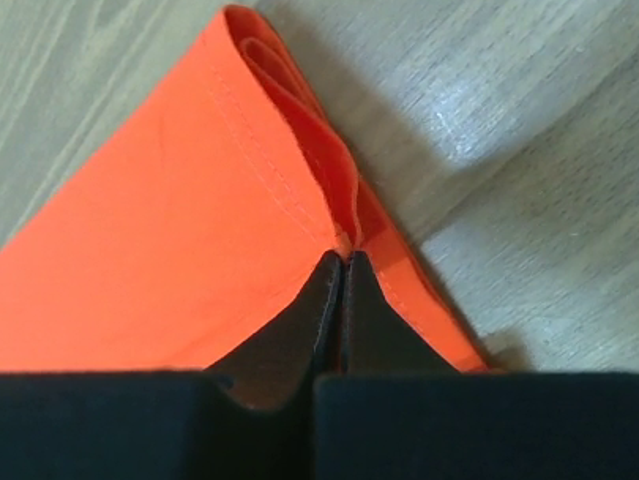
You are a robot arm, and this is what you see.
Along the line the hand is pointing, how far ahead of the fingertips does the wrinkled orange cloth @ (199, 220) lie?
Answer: 4.4 cm along the approach axis.
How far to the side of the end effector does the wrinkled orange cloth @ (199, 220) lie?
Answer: 5.1 cm to the left.
